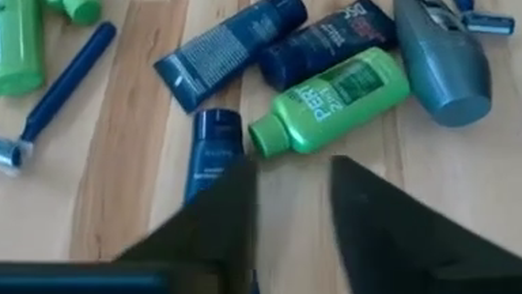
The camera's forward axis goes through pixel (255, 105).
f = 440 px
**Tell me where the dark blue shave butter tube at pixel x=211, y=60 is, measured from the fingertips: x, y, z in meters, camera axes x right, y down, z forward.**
(-0.038, -0.048, 0.178)

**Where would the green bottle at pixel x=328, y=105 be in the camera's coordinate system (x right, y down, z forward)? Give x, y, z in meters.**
(0.043, 0.001, 0.258)

